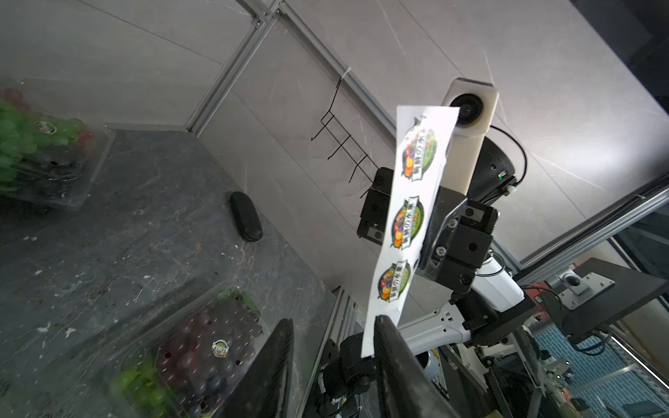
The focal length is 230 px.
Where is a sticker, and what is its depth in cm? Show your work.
Pixel: (409, 216)
Endpoints: (396, 247), (418, 198)
Size in pixels = sqrt((418 - 396)^2 + (247 - 198)^2) = 54 px
Physical size: about 2.1 cm
Depth = focal length * physical size / size in pixels = 230 * 2.1 / 54 = 8.9 cm
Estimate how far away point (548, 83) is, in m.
0.586
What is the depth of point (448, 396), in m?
0.931
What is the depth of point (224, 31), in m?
0.643
